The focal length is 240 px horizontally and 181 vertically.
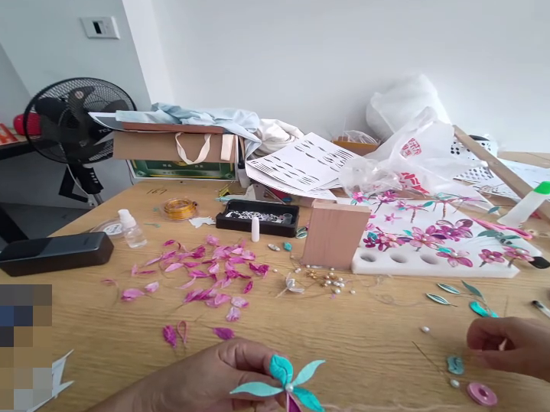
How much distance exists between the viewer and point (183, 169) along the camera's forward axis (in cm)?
69.0

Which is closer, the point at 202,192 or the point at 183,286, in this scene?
the point at 183,286

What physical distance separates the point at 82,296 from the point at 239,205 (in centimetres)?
33.5

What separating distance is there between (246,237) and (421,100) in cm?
89.7

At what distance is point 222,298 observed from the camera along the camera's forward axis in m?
0.34

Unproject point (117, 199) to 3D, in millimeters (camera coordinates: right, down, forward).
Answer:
(-396, -21, 587)

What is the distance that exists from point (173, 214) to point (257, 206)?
184 millimetres

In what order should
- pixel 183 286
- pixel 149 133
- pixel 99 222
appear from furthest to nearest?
pixel 149 133
pixel 99 222
pixel 183 286

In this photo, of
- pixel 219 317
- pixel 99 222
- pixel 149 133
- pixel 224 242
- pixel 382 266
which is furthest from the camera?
pixel 149 133

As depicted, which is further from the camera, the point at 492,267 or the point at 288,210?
the point at 288,210

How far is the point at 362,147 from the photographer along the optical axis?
763 mm

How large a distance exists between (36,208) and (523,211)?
274.1cm

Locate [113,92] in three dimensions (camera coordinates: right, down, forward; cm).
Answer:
(-58.9, -54.9, 82.1)

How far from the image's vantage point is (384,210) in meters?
0.54

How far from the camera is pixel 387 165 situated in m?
0.60

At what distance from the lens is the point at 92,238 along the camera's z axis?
38.4 centimetres

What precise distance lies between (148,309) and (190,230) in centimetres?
19.7

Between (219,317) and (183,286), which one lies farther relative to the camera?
(183,286)

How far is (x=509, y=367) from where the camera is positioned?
24.5 cm

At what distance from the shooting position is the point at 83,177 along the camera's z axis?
41.17 inches

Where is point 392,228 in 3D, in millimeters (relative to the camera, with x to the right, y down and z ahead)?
(237, 59, 497)

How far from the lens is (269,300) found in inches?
13.59

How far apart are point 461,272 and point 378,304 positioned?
0.540 feet
